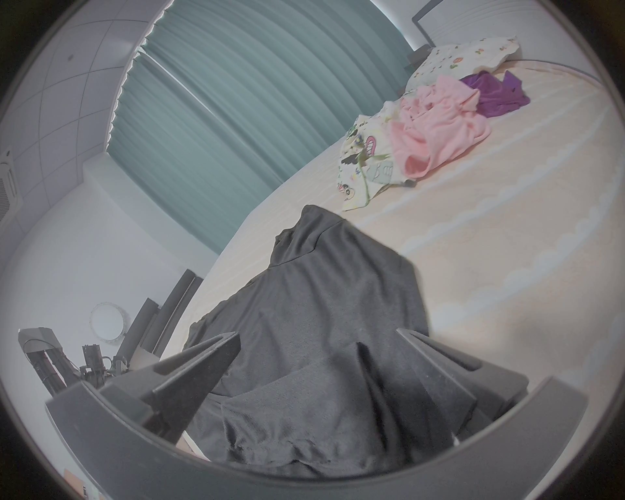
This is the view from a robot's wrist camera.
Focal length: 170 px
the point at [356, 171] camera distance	264 mm
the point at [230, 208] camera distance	1949 mm
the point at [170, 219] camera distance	1933 mm
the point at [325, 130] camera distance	1280 mm
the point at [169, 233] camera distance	1898 mm
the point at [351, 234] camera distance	197 mm
